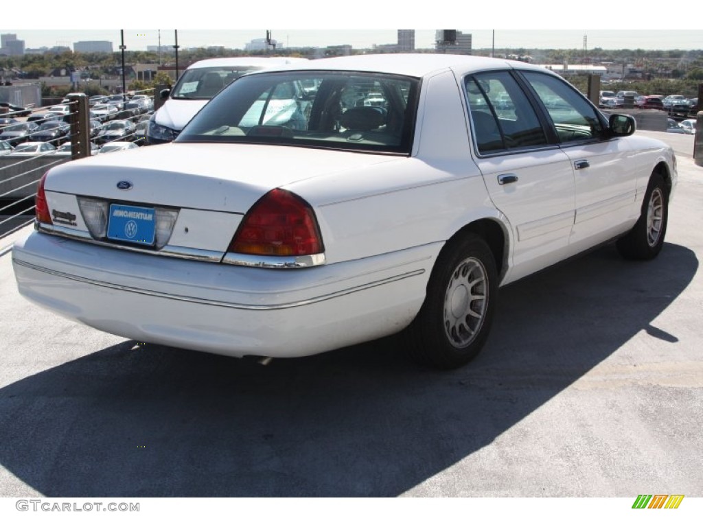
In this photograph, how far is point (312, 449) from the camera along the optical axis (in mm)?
3568

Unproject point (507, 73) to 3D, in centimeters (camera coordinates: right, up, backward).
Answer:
(92, 112, -511)

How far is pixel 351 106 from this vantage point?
176 inches

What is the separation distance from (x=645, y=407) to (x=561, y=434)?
550 mm

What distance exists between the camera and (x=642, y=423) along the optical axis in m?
3.84

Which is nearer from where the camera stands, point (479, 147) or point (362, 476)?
point (362, 476)

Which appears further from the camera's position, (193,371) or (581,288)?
(581,288)

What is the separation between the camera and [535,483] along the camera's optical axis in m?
3.28

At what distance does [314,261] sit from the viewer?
137 inches

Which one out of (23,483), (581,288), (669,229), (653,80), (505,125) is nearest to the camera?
(23,483)

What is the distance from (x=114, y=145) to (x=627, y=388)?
34.9 metres

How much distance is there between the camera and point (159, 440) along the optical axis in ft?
12.0

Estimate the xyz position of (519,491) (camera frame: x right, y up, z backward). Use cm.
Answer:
(62, -84, -321)

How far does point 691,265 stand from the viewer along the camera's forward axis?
6.66 meters

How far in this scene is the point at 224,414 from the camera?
3.94 meters

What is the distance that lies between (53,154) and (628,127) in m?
11.8

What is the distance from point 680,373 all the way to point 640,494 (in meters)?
1.42

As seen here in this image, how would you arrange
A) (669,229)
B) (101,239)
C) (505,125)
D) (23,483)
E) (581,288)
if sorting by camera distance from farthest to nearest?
(669,229)
(581,288)
(505,125)
(101,239)
(23,483)

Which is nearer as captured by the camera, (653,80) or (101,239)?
(101,239)

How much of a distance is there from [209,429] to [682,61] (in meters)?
63.1

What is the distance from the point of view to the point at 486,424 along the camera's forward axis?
12.5ft

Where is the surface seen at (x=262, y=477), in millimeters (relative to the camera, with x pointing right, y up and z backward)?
(-341, -819, -3326)

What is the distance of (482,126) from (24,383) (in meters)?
2.69
